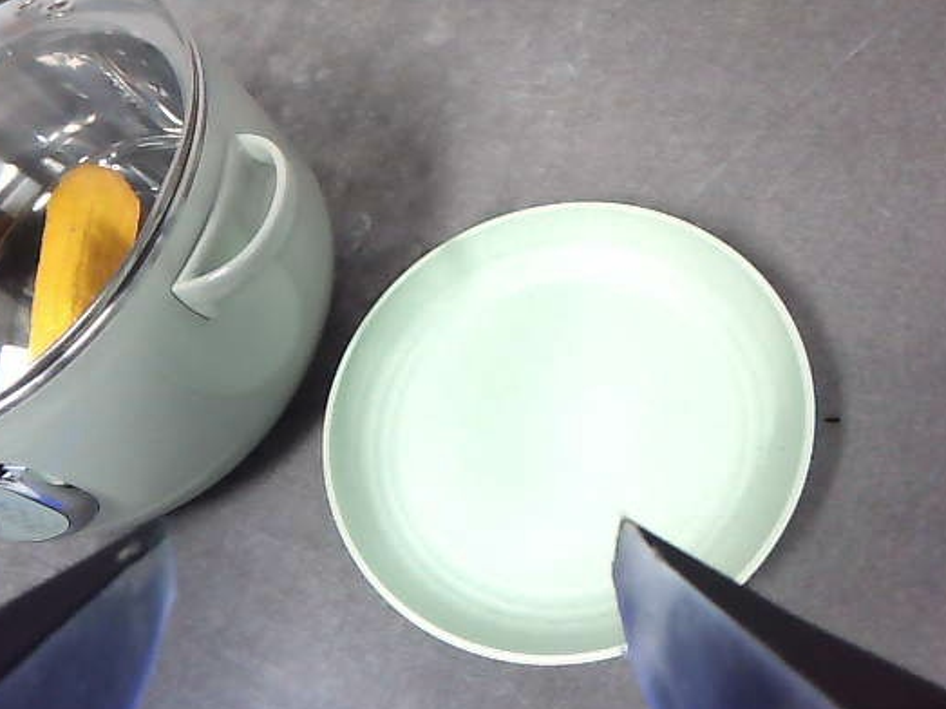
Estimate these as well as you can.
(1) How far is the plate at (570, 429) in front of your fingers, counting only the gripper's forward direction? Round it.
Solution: Around 0.21 m to go.
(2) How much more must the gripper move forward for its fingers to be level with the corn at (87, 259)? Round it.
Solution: Estimated 0.27 m.
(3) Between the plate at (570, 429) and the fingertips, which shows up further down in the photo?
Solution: In the photo, the fingertips appear further down.
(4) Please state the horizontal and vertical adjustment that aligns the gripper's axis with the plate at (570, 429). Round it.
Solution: You'd move 0.08 m to the right and 0.07 m down.
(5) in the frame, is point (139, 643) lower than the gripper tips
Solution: Yes.
